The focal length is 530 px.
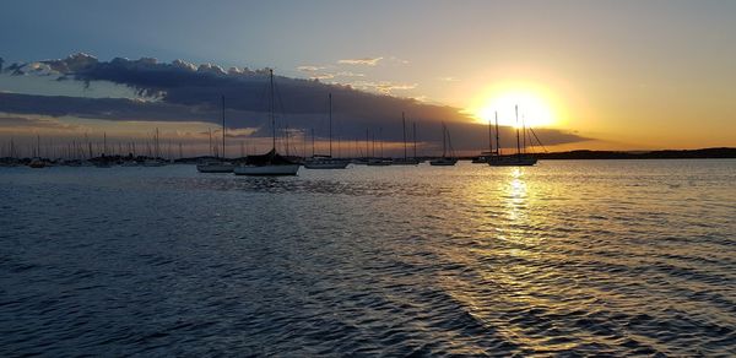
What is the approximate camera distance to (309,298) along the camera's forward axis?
16562mm

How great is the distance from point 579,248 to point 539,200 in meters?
34.8

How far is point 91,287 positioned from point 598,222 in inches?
1256

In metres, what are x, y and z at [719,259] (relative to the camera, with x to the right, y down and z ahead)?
(14.49, 3.31, 21.91)

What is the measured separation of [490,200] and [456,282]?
43.6 meters

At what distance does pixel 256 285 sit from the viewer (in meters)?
18.7

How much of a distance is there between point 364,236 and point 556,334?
1902 centimetres

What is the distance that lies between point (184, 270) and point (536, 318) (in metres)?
14.0

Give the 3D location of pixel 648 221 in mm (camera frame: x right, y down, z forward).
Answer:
(19536, 2950, 37031)

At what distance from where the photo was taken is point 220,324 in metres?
14.0

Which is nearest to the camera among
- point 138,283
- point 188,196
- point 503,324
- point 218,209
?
point 503,324

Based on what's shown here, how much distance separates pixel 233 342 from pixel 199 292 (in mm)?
5692

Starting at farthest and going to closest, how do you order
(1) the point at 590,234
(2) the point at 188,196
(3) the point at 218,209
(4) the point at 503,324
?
(2) the point at 188,196 → (3) the point at 218,209 → (1) the point at 590,234 → (4) the point at 503,324

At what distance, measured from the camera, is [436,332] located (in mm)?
12953

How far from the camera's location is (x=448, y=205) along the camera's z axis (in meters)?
54.1

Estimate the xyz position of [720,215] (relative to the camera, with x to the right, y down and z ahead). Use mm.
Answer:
(26177, 2686, 39438)

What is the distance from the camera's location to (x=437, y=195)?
6900cm

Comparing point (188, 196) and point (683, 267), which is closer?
point (683, 267)

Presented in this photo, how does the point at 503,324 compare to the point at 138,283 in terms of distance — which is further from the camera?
the point at 138,283

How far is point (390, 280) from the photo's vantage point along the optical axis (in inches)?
750

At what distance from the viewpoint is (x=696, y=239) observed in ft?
90.2

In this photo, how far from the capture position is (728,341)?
12.0m

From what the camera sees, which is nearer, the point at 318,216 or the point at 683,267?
the point at 683,267
